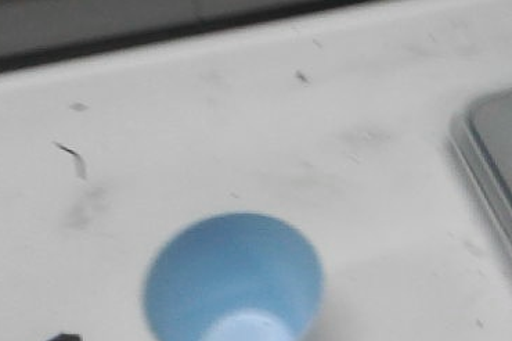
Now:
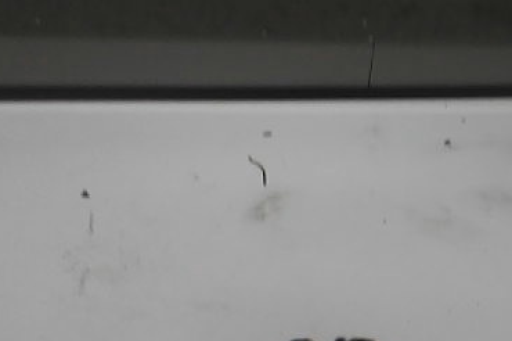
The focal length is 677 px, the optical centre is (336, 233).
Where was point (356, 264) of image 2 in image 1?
hidden
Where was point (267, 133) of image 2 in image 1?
[79, 106]
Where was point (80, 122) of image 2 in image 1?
out of view
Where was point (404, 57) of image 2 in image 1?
out of view
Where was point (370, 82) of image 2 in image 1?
[197, 15]
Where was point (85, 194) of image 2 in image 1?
out of view
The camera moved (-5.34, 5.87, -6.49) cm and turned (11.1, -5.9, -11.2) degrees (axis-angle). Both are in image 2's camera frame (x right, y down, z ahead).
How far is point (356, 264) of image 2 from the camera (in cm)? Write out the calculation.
Same point in image 1: hidden, so can't triangulate
Depth by eye ≈ 45.3 cm
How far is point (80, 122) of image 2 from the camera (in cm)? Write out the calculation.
Same point in image 1: out of view, so can't triangulate
Depth by eye ≈ 53.9 cm
